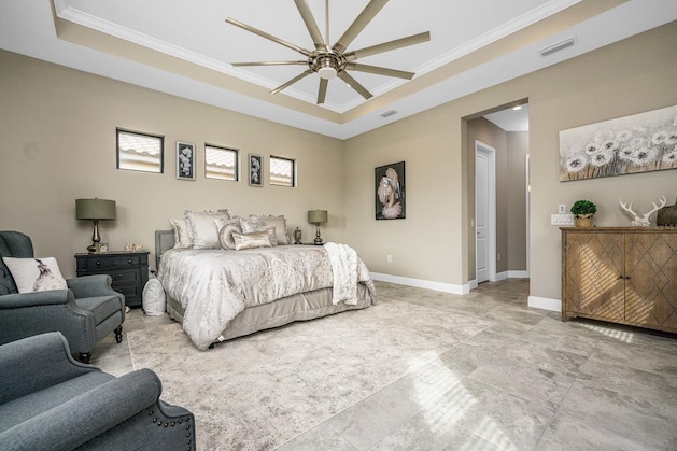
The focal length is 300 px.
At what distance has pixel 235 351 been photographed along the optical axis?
8.17 ft

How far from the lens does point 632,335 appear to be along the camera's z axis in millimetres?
2798

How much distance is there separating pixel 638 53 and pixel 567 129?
2.83ft

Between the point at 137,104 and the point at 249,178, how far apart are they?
5.95 feet

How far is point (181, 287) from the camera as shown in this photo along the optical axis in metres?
3.01

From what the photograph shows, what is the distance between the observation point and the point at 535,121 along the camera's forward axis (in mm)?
3780

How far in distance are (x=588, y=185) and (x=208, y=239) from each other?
4.61m

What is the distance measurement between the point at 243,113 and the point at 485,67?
3705mm

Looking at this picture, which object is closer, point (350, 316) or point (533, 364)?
point (533, 364)

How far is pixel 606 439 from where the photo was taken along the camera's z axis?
144 centimetres

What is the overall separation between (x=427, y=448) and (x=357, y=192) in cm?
526

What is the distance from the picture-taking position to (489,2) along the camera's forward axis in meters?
3.01

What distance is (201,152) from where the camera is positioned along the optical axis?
4634 millimetres

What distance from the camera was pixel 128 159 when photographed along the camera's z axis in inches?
160

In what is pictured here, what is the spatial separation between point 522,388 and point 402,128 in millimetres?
4527

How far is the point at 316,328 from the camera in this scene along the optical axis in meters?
3.06

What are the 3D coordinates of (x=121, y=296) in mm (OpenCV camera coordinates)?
(-1936, 633, 2628)

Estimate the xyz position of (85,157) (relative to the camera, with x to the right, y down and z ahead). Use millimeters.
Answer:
(-3171, -849, 3707)

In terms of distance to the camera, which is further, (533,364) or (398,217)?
(398,217)

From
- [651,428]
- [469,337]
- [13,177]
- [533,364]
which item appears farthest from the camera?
[13,177]

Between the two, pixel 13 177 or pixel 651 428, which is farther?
pixel 13 177

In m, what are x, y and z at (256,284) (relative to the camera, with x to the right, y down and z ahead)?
(-0.78, 0.57, 2.83)

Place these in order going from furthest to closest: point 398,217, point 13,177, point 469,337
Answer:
point 398,217
point 13,177
point 469,337
